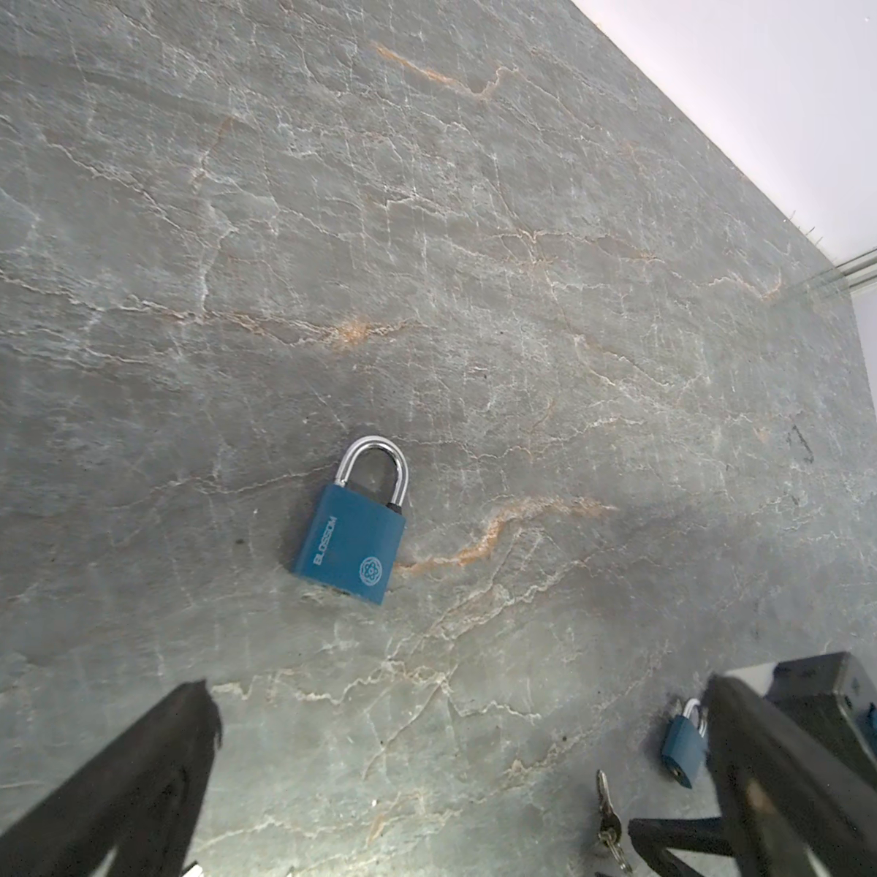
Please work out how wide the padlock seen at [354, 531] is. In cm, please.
Around 3.6 cm.
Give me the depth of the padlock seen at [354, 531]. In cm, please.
Around 19.3 cm.
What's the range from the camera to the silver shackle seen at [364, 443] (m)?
Around 0.211 m.
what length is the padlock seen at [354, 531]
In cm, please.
Around 6.3 cm.
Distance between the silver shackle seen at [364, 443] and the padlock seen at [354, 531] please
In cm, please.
Around 3.7 cm.
